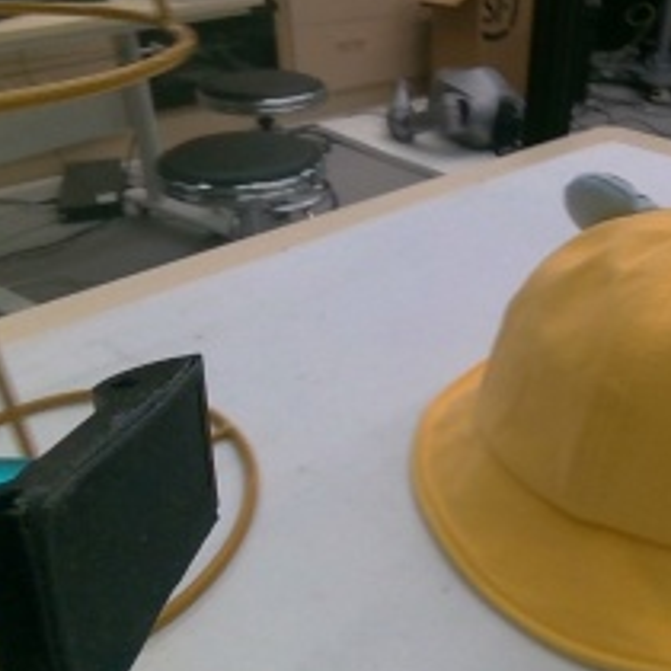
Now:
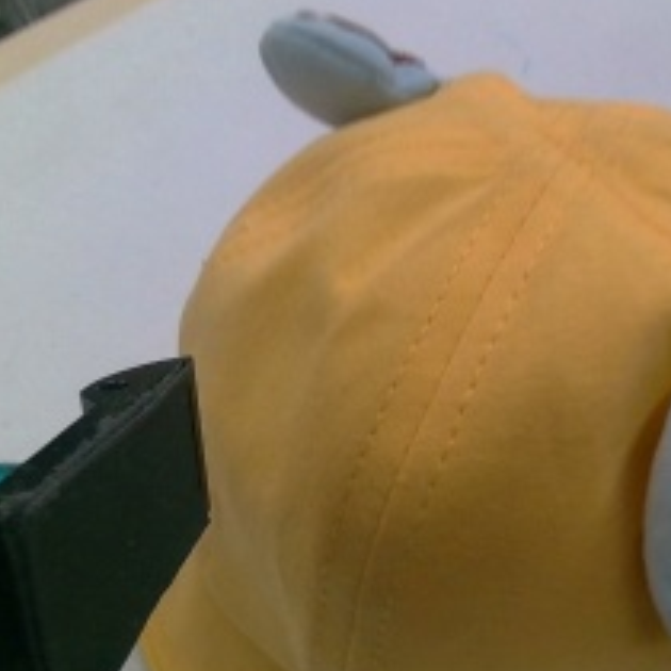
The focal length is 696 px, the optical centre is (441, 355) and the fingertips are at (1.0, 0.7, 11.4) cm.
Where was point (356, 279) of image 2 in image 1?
[629, 263]
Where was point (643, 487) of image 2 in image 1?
out of view
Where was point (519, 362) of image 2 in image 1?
out of view
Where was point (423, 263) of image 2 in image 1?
[661, 258]
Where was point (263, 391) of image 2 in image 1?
[572, 314]
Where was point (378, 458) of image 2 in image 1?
[639, 326]
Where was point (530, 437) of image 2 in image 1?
out of view
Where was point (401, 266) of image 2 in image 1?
[651, 259]
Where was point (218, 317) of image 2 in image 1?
[545, 287]
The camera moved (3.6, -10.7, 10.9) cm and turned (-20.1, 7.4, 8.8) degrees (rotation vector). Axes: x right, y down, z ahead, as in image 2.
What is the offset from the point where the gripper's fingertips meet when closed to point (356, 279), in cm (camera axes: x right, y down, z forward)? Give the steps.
Same point in image 1: (629, 263)
Lens distortion: small
With the camera's turn undone = (629, 263) rotated by (20.1, -7.4, -8.8) degrees = (514, -27)
Parallax in y = -27 - 279 = -306 px
Pixels from centre = -27 - 355 = -382 px
Depth = (focal length * move down - pixels from centre * move ahead) / parallax = (696 * (-10.7) - (-382) * 10.9) / (-306) = (-7447.2 - (-4163.8)) / (-306) = -3283.4 / (-306) = 10.7 cm
Right of the camera = (x - centre x) * depth / focal length = (356 - 441) * 10.7 / 696 = -1.3 cm
Down from the camera = (y - centre y) * depth / focal length = (279 - 355) * 10.7 / 696 = -1.2 cm
Offset = (right, down, depth) - fingertips = (-1.3, -1.2, 10.7) - (1.0, 0.7, 11.4) = (-2.3, -1.9, -0.7) cm
Would the fingertips close on that exact spot? no
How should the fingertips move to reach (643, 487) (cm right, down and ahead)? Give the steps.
Same point in image 1: out of view, so can't triangulate
Depth ~ 10.3 cm
Right of the camera = (x - centre x) * depth / focal length = (643 - 441) * 10.3 / 696 = 3.0 cm
Down from the camera = (y - centre y) * depth / focal length = (487 - 355) * 10.3 / 696 = 2.0 cm
Offset = (right, down, depth) - fingertips = (3.0, 2.0, 10.3) - (1.0, 0.7, 11.4) = (2.0, 1.3, -1.1) cm
Would the fingertips close on that exact spot? maybe
